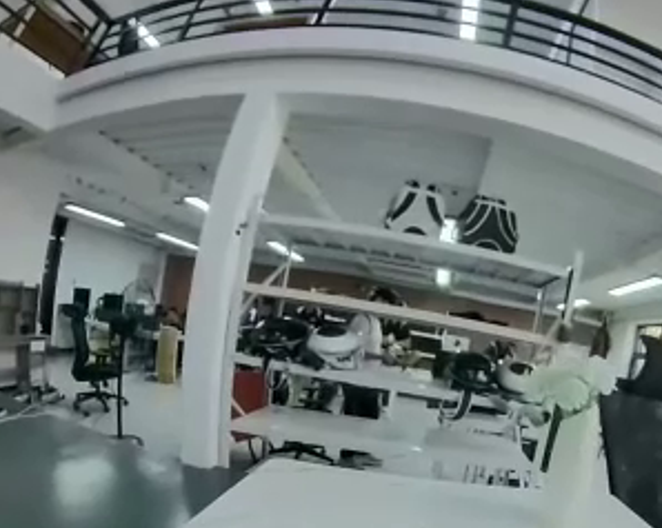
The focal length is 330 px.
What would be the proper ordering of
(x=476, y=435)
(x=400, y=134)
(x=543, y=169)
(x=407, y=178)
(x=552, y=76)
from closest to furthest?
1. (x=552, y=76)
2. (x=476, y=435)
3. (x=543, y=169)
4. (x=400, y=134)
5. (x=407, y=178)

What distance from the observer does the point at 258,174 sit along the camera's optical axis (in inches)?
89.56

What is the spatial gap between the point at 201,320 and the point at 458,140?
2.166m

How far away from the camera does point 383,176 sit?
11.603 ft

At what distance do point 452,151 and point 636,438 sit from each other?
8.562ft

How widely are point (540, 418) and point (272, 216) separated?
1.936m

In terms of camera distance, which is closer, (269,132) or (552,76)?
(552,76)

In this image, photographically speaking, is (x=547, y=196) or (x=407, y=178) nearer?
(x=547, y=196)

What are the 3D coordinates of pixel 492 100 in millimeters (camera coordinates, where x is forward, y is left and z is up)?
(1825, -822, 997)

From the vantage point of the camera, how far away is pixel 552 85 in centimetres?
167.1

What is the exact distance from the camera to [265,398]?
2.485 metres

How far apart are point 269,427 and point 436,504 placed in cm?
179.2

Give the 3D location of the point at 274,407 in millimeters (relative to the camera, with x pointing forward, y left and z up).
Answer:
(2493, 476, -1033)

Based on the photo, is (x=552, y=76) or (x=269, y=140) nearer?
(x=552, y=76)

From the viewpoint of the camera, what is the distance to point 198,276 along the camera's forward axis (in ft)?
6.965

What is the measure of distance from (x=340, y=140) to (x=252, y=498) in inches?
120.25

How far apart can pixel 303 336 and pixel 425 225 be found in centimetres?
97.5

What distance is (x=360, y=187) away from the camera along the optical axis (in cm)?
394.4

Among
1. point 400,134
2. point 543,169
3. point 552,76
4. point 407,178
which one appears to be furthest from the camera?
point 407,178

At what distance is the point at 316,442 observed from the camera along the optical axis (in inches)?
73.96

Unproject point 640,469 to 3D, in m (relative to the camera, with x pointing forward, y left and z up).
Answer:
(0.456, -0.722, -0.461)

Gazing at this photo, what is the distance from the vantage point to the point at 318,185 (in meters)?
4.188

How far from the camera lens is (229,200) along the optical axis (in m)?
2.157
